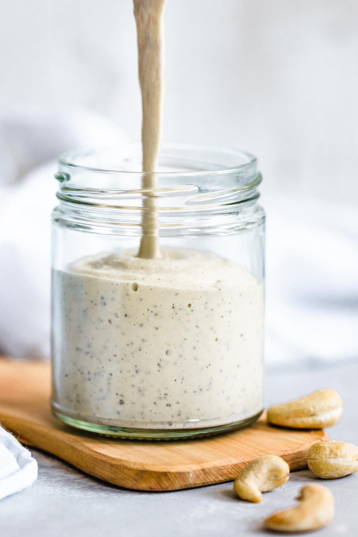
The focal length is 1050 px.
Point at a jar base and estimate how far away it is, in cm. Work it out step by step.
Pixel: (153, 433)
Opposite edges: (53, 415), (258, 418)
Apparent size = sqrt((258 - 53)^2 + (418 - 415)^2) = 205 px
Physical size ≈ 6.7 cm
Distance from the camera = focal length * physical size / apparent size = 1050 * 6.7 / 205 = 34.3 cm
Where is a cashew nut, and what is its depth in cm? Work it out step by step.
Pixel: (308, 411)
Opposite edges: (267, 417), (342, 405)
Apparent size = sqrt((342 - 267)^2 + (417 - 405)^2) = 76 px
Physical size ≈ 2.6 cm
Distance from the camera = focal length * physical size / apparent size = 1050 * 2.6 / 76 = 35.9 cm
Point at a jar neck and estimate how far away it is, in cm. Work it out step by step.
Pixel: (173, 189)
Opposite edges: (58, 191), (258, 184)
Apparent size = sqrt((258 - 58)^2 + (191 - 184)^2) = 200 px
Physical size ≈ 6.6 cm
Distance from the camera = focal length * physical size / apparent size = 1050 * 6.6 / 200 = 34.6 cm
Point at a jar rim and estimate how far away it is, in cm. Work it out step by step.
Pixel: (137, 148)
Opposite edges: (58, 160), (256, 159)
Apparent size = sqrt((256 - 58)^2 + (160 - 159)^2) = 198 px
Physical size ≈ 7.2 cm
Distance from the camera = focal length * physical size / apparent size = 1050 * 7.2 / 198 = 38.2 cm
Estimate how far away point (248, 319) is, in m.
0.348
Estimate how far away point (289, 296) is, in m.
0.488
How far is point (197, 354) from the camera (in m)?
0.335
